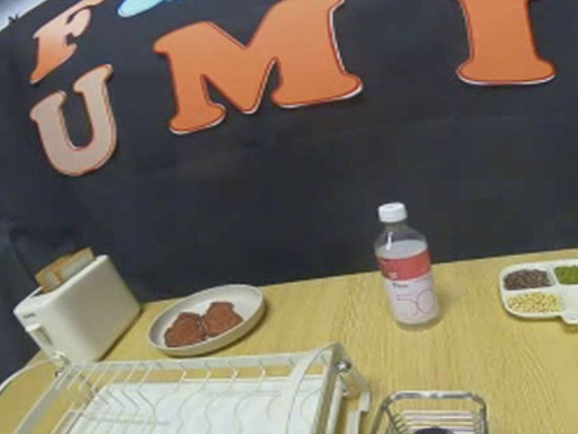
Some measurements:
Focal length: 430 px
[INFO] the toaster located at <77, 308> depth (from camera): 68 cm
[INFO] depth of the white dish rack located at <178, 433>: 43 cm
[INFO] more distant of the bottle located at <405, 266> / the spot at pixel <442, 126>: the spot at pixel <442, 126>
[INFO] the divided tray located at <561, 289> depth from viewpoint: 47 cm
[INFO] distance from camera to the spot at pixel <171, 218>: 96 cm
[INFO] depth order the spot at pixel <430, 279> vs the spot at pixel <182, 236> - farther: the spot at pixel <182, 236>
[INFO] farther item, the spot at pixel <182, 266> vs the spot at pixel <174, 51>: the spot at pixel <182, 266>
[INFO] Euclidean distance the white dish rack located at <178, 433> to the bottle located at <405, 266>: 35 cm
